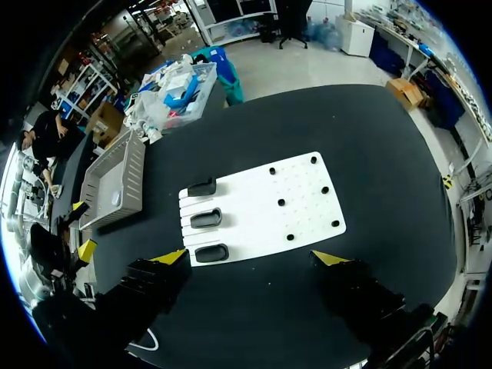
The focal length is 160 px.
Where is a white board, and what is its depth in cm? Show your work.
Position in the image: (255, 227)
Opposite edges: (247, 170), (269, 254)
Size in the image = √((269 − 247)² + (254 − 170)²) = 87 px
Physical size ≈ 15.9 cm
Depth = focal length × physical size ÷ size in the image = 160 × 15.9 ÷ 87 = 29.2 cm
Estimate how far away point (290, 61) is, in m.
1.507
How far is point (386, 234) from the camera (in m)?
0.221
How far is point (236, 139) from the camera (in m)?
0.345
